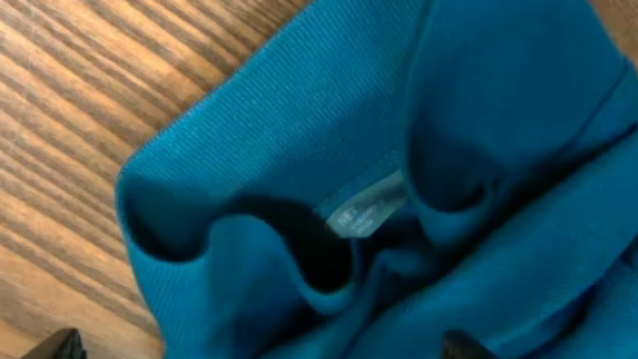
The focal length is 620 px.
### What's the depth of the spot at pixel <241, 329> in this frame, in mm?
218 millimetres

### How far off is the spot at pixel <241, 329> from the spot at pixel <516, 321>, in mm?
90 millimetres

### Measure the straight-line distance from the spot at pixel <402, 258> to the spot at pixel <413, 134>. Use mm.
43 millimetres

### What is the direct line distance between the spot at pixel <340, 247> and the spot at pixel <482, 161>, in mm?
56 millimetres

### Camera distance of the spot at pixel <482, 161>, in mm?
198 millimetres

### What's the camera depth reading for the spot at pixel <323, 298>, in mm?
208 millimetres

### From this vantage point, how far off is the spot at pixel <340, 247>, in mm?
218 millimetres

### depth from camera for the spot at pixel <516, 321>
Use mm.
192 millimetres

